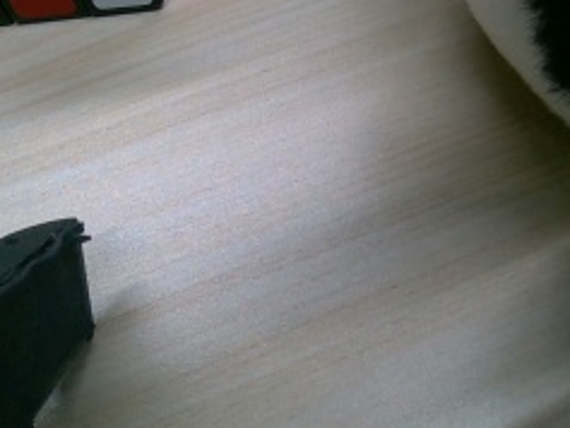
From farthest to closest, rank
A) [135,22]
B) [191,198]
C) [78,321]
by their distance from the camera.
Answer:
1. [135,22]
2. [191,198]
3. [78,321]

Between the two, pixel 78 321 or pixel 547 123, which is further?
pixel 547 123

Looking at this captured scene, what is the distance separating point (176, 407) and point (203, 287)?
0.072 feet

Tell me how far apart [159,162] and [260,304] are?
39mm

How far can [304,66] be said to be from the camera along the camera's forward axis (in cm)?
12.4

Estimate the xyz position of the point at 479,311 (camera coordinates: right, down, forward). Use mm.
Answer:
(37, 18, 97)

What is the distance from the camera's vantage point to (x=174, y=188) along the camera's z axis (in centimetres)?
11.0

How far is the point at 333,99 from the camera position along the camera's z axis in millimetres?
119

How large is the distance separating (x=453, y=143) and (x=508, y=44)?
0.094 ft

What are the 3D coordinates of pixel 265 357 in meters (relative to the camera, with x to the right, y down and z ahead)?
(-0.003, 0.026, 0.095)

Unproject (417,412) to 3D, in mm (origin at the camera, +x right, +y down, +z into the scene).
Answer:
(23, 34, 90)

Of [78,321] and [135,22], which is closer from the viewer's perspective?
[78,321]

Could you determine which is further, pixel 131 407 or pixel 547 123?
pixel 547 123

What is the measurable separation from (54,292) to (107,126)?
5.2 cm

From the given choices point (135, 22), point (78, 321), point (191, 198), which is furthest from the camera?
point (135, 22)

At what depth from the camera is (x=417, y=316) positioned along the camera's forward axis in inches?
3.82

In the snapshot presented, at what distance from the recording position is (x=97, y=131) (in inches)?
4.60

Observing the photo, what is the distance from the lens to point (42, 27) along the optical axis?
131mm

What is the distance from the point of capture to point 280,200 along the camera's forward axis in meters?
0.108

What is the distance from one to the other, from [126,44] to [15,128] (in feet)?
0.107

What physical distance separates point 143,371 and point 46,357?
2.3 centimetres

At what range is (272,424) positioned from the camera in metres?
0.089

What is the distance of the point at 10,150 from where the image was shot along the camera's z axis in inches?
4.54
